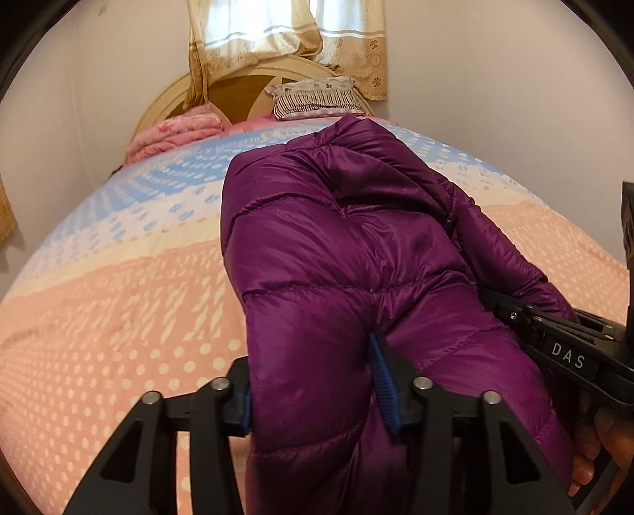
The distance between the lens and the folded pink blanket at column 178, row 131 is 97 centimetres.
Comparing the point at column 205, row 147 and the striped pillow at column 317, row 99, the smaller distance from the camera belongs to the point at column 205, row 147.
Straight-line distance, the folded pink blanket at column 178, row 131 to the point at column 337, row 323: 139 centimetres.
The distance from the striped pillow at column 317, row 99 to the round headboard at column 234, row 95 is 58 centimetres.
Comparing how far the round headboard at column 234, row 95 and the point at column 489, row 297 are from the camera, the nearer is the point at column 489, row 297.
